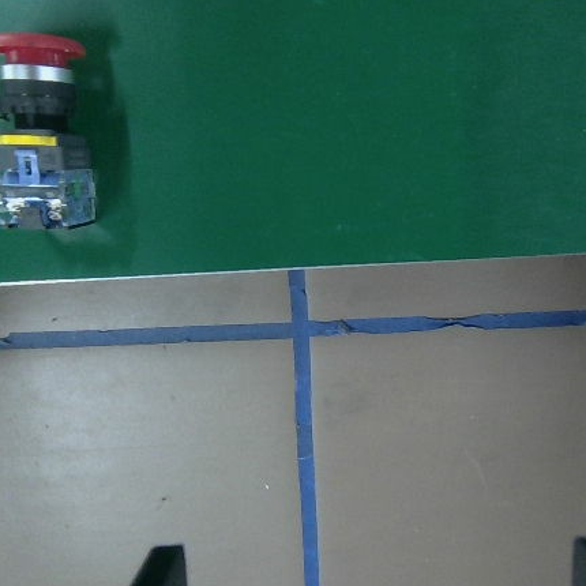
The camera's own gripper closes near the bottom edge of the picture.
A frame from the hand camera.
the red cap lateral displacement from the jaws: left 13.9 centimetres
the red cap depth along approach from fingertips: 11.4 centimetres
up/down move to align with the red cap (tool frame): up 16.4 centimetres
